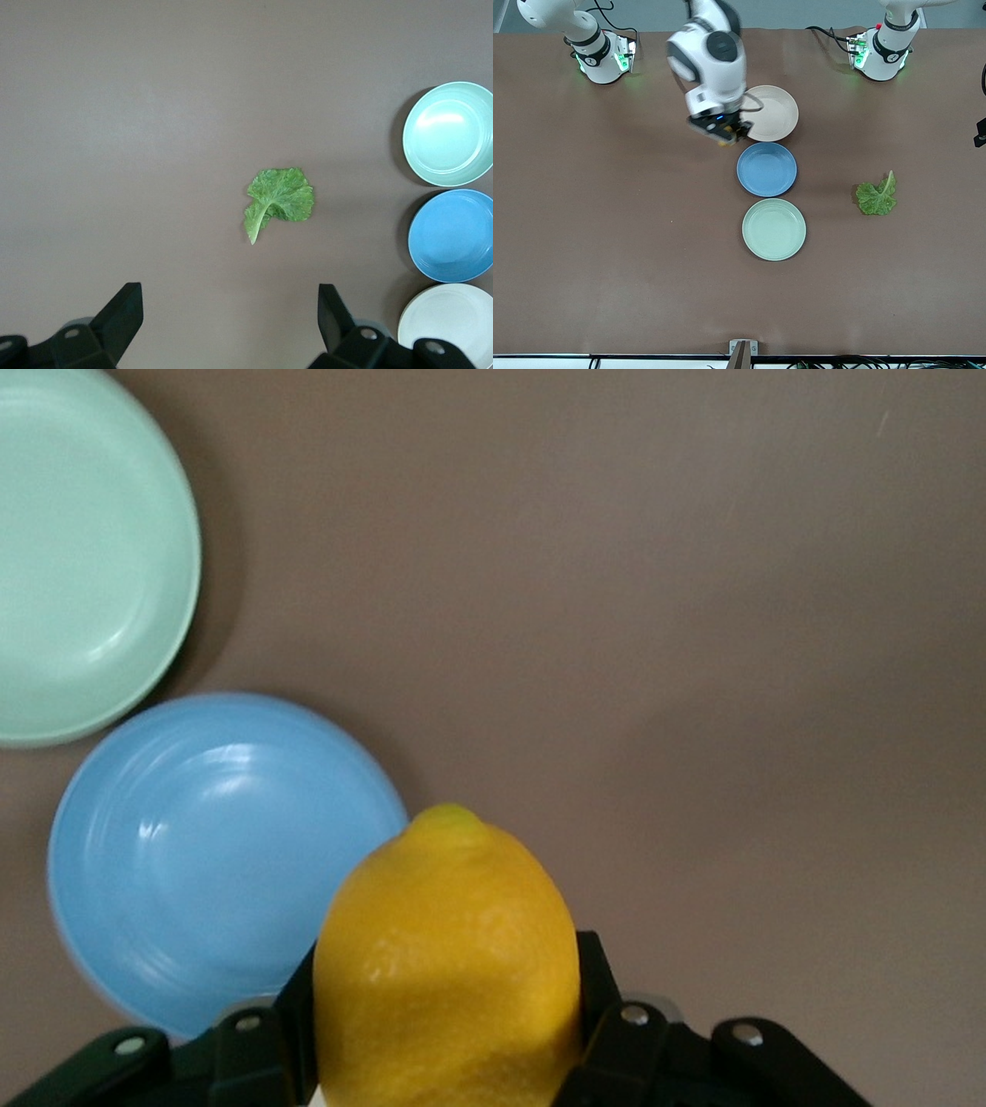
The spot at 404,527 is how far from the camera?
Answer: The camera is 0.327 meters from the spot at 404,527.
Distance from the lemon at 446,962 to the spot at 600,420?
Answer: 0.304 meters or so.
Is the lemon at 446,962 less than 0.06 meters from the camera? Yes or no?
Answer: no
